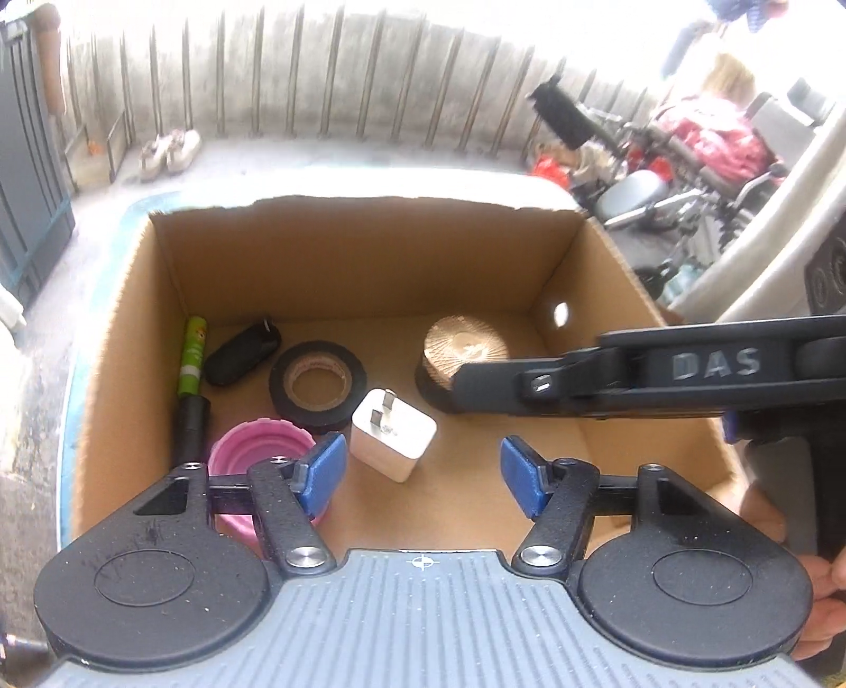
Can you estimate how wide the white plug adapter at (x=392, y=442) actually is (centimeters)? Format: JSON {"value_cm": 4.3}
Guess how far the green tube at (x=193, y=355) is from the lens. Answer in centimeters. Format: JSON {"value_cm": 23.8}
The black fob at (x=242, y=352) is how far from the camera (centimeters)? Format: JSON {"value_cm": 25.6}
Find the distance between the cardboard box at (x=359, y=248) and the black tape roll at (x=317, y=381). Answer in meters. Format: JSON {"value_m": 0.094}
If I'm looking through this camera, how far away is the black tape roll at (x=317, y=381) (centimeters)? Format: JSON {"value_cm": 26.0}
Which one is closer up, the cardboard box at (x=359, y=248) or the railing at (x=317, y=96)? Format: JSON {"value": "cardboard box"}
